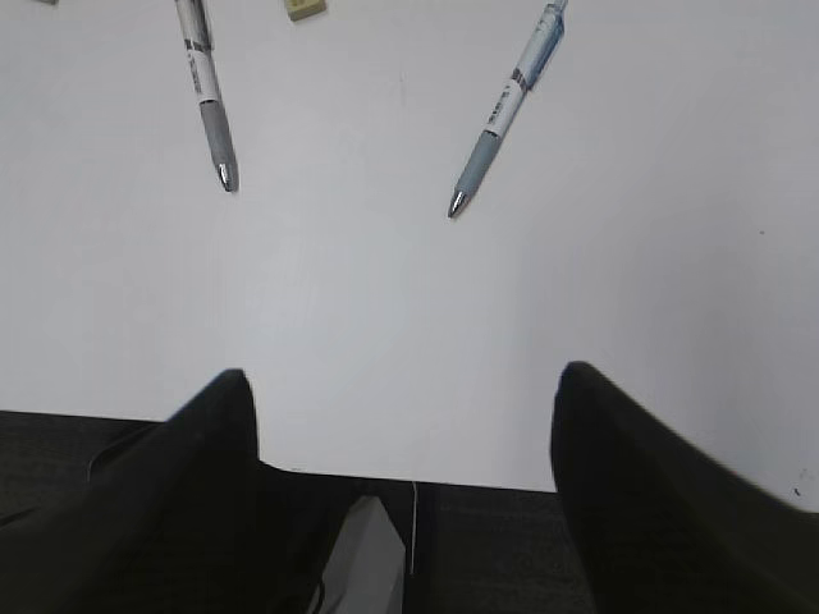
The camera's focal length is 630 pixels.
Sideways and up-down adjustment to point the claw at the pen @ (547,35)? 0.087 m right; 0.053 m up.
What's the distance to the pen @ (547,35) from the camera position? Approximately 0.361 m.
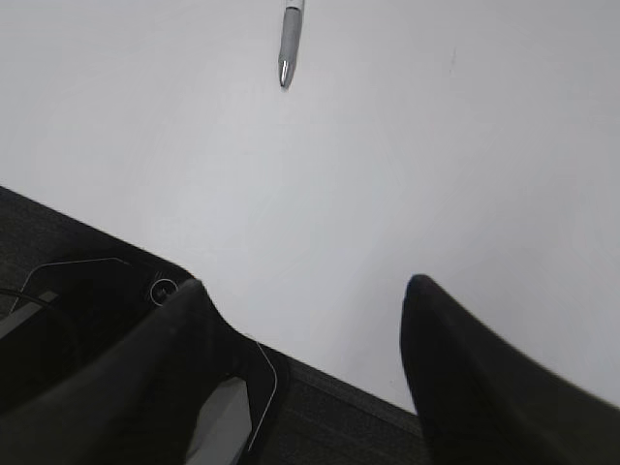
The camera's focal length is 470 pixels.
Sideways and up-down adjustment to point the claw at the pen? 0.005 m left; 0.047 m up.
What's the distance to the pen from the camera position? Approximately 0.322 m.
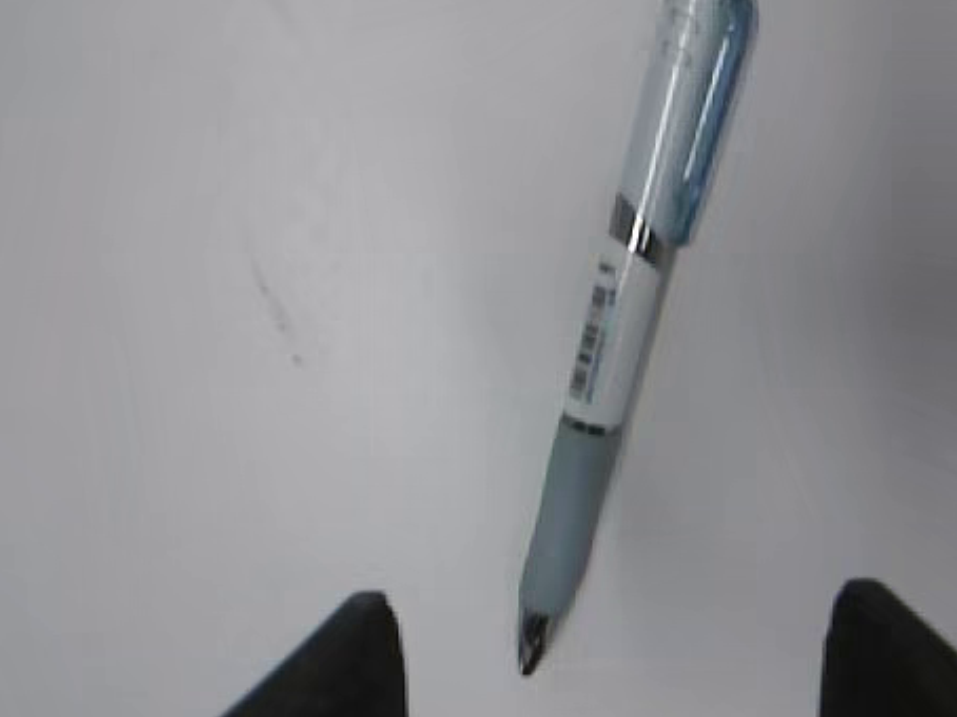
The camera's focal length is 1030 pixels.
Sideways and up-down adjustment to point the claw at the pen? 0.017 m right; 0.067 m up.
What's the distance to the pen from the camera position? Approximately 0.167 m.
